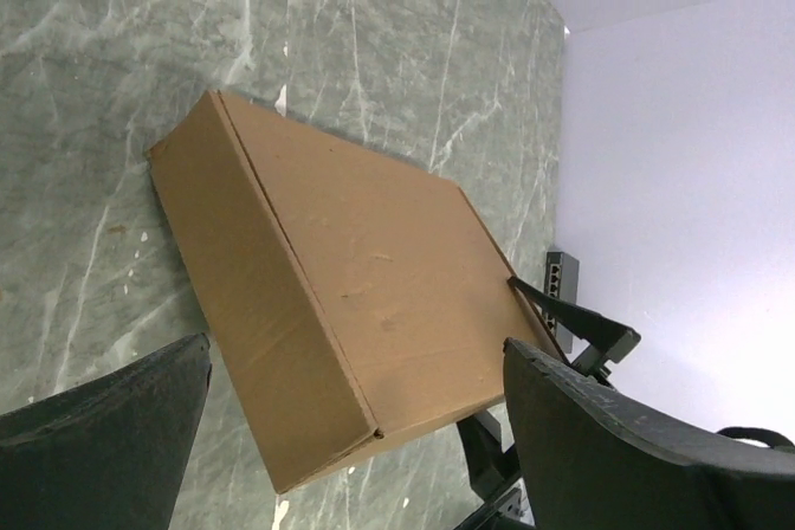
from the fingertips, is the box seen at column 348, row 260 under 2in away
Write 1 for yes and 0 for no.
0
